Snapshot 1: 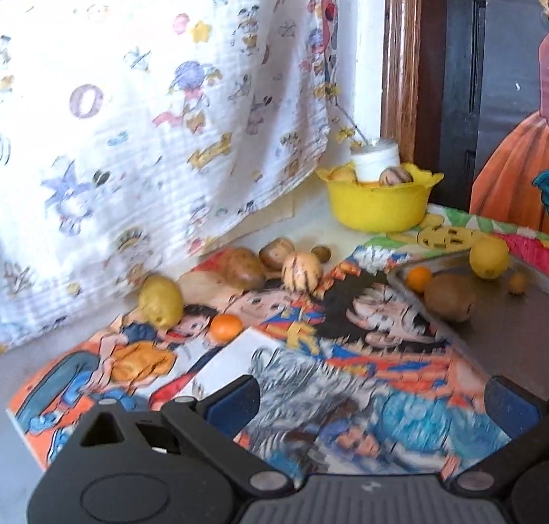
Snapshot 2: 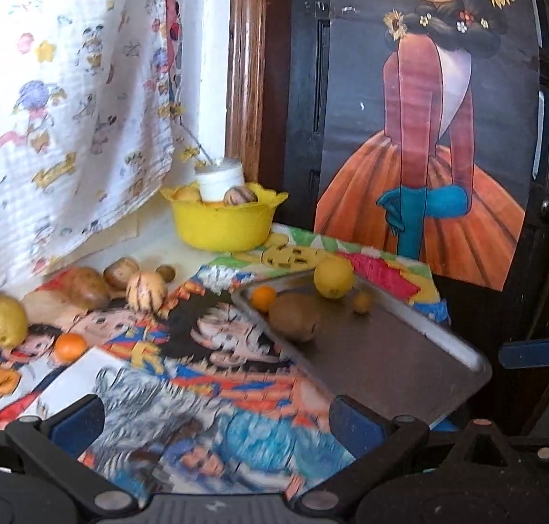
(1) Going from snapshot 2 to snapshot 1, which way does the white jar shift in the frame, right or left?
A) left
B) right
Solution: B
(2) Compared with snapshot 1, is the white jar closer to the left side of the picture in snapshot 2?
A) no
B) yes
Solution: B
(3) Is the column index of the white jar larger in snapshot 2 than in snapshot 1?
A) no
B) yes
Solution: A
